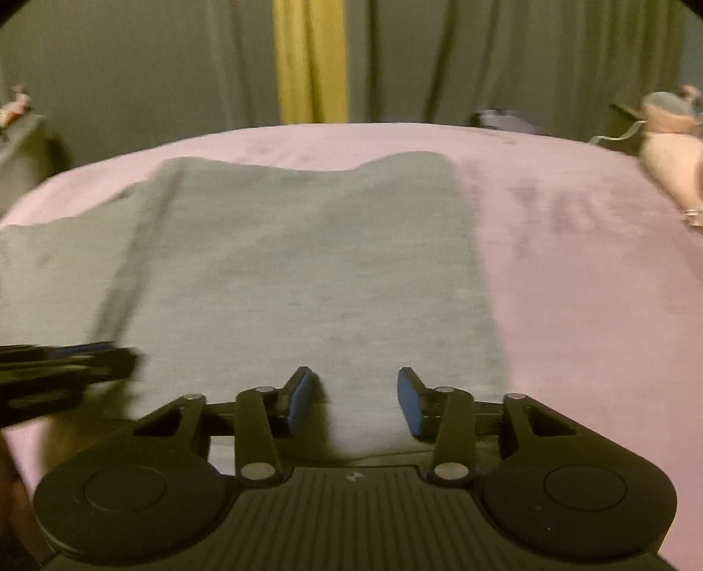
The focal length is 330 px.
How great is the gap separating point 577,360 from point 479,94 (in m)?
1.103

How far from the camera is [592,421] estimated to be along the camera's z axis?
5.57 inches

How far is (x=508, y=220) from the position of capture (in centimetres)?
26.0

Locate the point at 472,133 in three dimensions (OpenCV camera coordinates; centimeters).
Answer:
(16.0, -23.1, 39.5)

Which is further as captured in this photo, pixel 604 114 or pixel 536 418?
pixel 604 114

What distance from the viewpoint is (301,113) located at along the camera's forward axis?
3.268 ft

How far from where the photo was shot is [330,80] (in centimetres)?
91.1

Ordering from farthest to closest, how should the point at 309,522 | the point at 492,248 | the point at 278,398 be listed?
the point at 492,248 → the point at 278,398 → the point at 309,522

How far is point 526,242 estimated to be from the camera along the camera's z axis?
0.791 ft

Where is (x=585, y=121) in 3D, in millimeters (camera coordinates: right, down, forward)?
(896, -700, 907)

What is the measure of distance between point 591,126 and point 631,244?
1139 mm

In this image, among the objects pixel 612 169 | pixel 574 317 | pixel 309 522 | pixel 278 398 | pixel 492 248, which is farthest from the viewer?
pixel 612 169

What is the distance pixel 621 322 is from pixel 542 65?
3.760 feet

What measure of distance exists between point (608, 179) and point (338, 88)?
2.981 ft

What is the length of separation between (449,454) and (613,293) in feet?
0.765

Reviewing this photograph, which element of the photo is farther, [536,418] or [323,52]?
[323,52]

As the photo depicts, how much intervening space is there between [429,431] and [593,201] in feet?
1.114

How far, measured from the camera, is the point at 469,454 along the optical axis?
6.3 centimetres

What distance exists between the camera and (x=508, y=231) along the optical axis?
25.1cm

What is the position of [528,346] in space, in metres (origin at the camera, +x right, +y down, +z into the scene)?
(0.105, 0.029, 0.180)

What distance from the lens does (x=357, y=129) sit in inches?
16.06

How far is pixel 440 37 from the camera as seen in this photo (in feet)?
2.554

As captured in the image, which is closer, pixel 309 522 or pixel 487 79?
pixel 309 522
